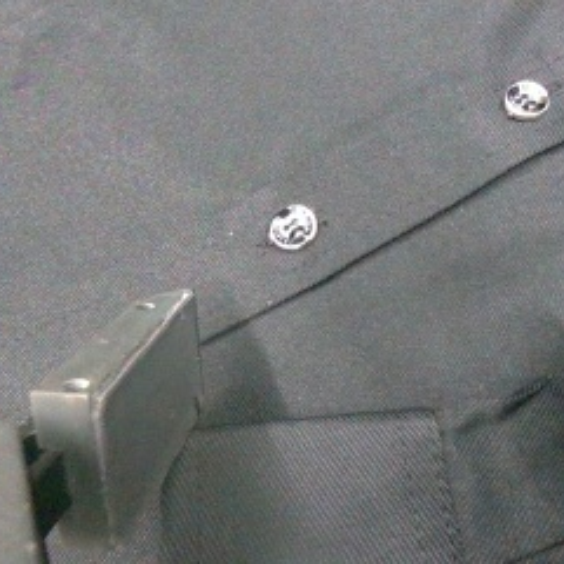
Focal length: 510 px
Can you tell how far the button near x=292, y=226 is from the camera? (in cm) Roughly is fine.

12 centimeters, roughly.

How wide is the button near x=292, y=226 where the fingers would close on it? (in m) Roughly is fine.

About 0.01 meters, judging by the image.

